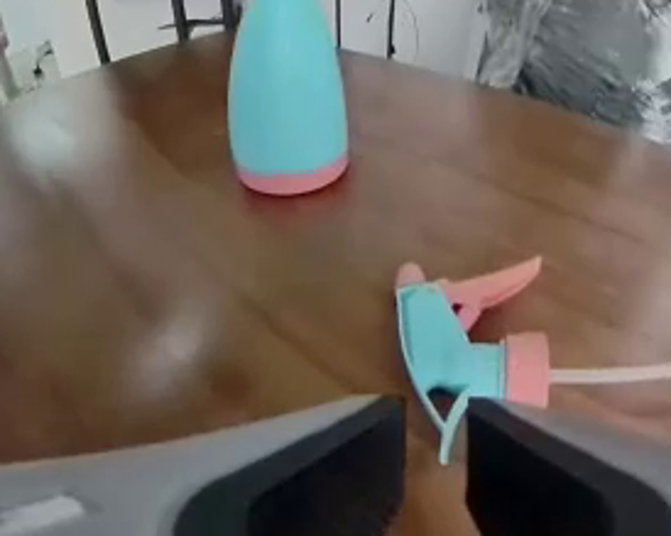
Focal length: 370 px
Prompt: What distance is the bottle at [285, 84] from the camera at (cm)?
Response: Around 20.2 cm

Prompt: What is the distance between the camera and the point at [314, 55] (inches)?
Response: Around 7.7 in

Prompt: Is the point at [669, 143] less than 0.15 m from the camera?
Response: No

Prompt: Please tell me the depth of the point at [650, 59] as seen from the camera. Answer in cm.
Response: Around 32.0 cm

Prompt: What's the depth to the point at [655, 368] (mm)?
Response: Around 136 mm

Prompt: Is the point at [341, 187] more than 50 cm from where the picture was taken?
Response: No

